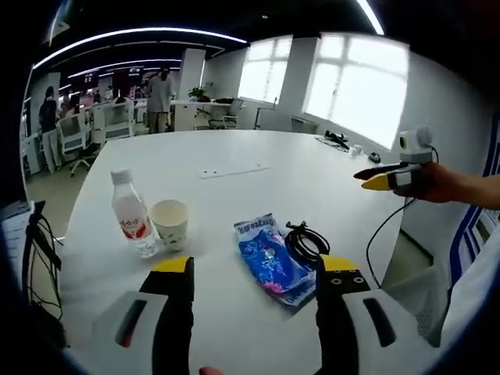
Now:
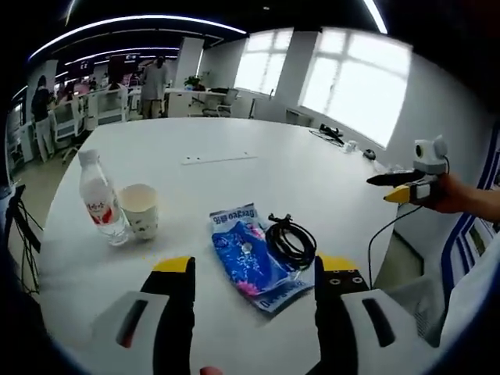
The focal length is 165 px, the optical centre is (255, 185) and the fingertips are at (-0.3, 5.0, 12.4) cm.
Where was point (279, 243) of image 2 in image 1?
[297, 247]
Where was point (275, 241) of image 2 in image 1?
[294, 246]
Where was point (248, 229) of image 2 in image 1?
[270, 236]
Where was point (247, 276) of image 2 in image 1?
[272, 277]
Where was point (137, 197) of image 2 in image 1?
[170, 212]
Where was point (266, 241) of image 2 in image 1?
[285, 246]
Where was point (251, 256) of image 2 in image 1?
[274, 260]
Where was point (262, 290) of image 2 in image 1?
[287, 288]
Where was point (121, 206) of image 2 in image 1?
[153, 221]
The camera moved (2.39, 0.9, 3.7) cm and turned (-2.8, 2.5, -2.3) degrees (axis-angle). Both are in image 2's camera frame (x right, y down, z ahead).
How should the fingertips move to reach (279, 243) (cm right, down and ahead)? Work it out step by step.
Match in image 1: (297, 247)
Lens distortion: small
Without the rotation = (297, 247) rotated by (2.8, -2.5, 2.3) degrees = (286, 239)
Disparity in x = 286 - 279 = 7 px, too small to triangulate
Estimated depth ≈ 28.5 cm
Right of the camera ≈ 4.4 cm
Down from the camera ≈ 10.5 cm
Offset = (right, down, depth) - fingertips = (4.4, 10.5, 28.5) - (-0.3, 5.0, 12.4) = (4.7, 5.5, 16.1) cm
Between the fingers? no
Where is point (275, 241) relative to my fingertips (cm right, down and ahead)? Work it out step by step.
Match in image 1: (294, 246)
Lens distortion: small
Without the rotation = (294, 246) rotated by (2.8, -2.5, 2.3) degrees = (284, 238)
Disparity in x = 284 - 275 = 9 px, too small to triangulate
Estimated depth ≈ 28.7 cm
Right of the camera ≈ 3.7 cm
Down from the camera ≈ 10.2 cm
Offset = (right, down, depth) - fingertips = (3.7, 10.2, 28.7) - (-0.3, 5.0, 12.4) = (4.0, 5.2, 16.3) cm
Between the fingers? no
